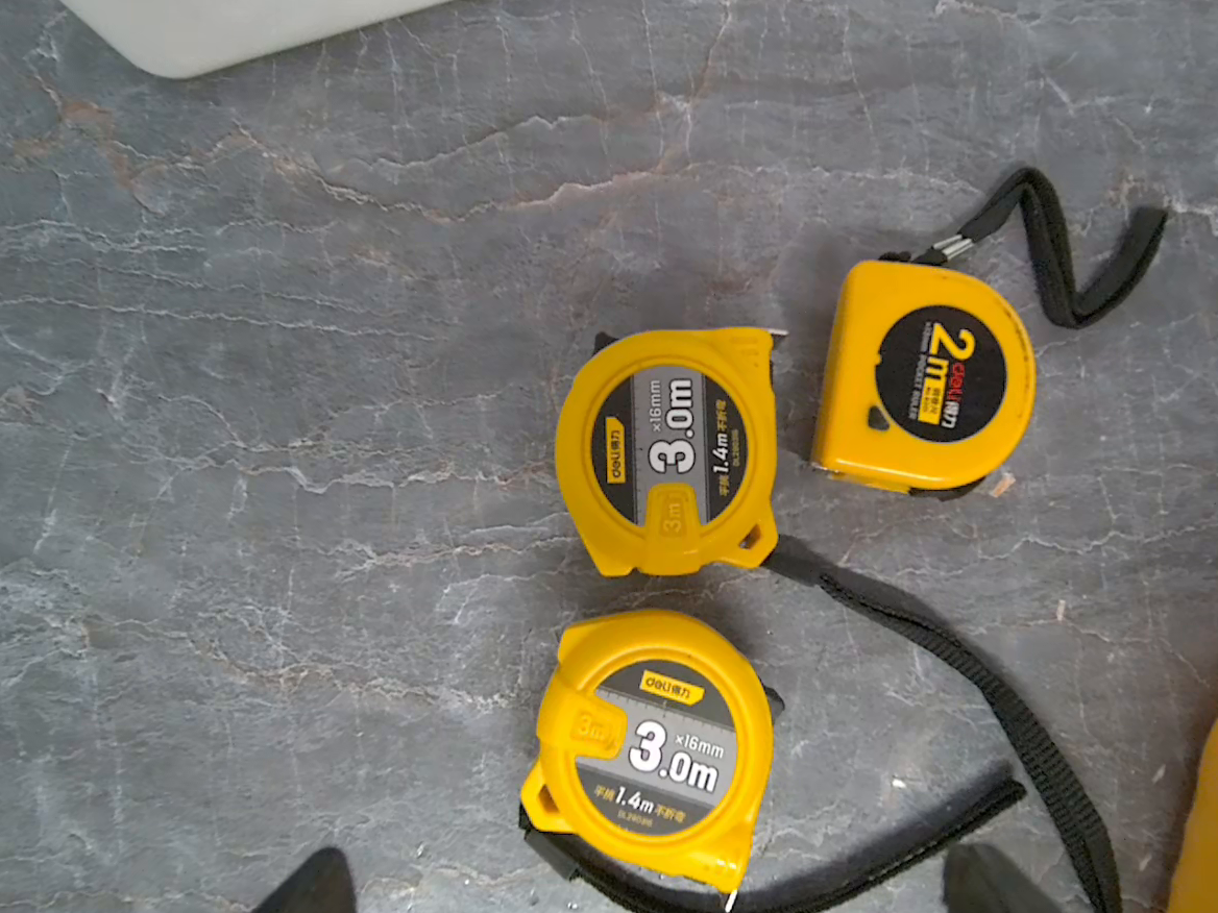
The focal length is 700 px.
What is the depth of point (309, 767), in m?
0.199
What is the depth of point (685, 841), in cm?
17.3
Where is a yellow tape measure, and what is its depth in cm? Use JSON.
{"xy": [649, 774], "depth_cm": 17.2}
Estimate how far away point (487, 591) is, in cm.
20.4
